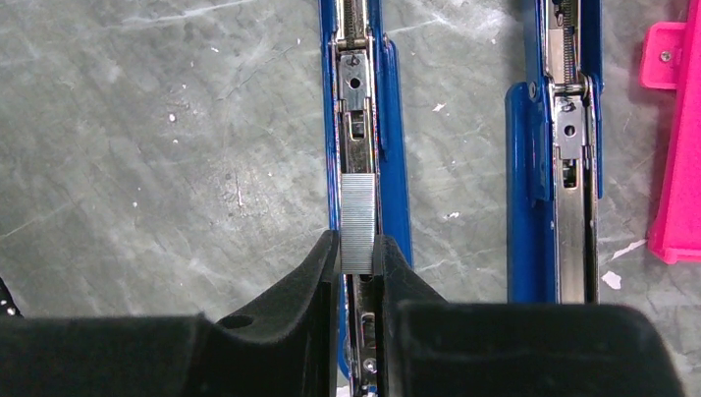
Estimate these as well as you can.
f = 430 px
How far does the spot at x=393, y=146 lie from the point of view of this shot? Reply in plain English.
Measured from the camera, the spot at x=393, y=146 is 17.6 centimetres away.

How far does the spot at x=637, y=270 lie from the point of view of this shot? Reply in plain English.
Measured from the camera, the spot at x=637, y=270 is 17.4 centimetres away.

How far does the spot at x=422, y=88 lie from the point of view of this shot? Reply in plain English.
Measured from the camera, the spot at x=422, y=88 is 18.1 centimetres away.

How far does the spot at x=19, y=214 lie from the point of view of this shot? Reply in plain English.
Measured from the camera, the spot at x=19, y=214 is 21.5 centimetres away.

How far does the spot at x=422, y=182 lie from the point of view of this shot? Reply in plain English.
Measured from the camera, the spot at x=422, y=182 is 18.4 centimetres away.

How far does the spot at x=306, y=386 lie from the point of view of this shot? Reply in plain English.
Measured from the camera, the spot at x=306, y=386 is 6.9 centimetres away.

